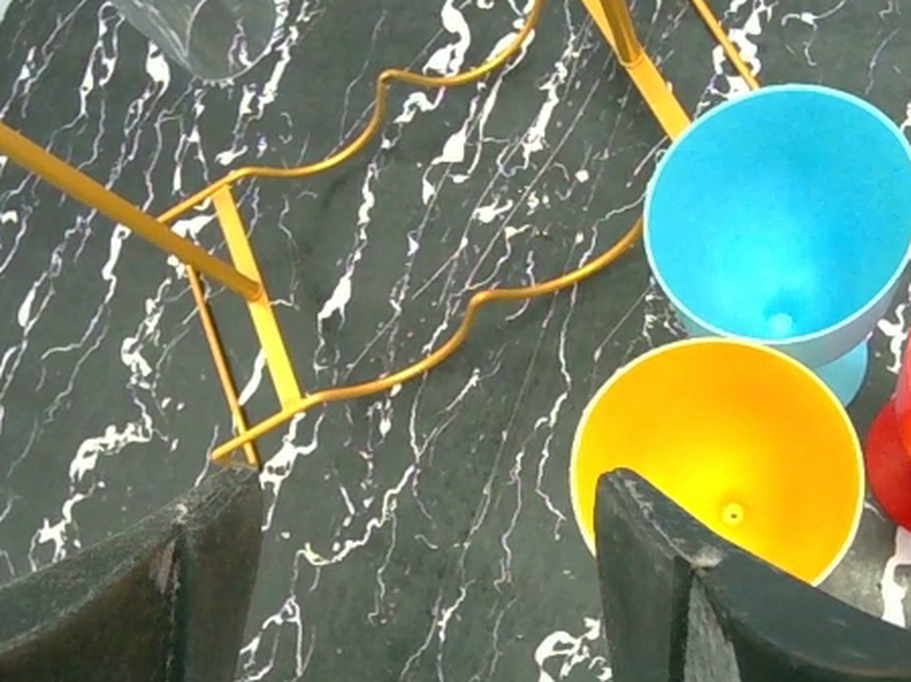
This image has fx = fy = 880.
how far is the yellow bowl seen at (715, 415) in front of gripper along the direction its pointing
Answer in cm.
10

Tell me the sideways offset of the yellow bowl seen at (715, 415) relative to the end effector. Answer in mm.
right 94

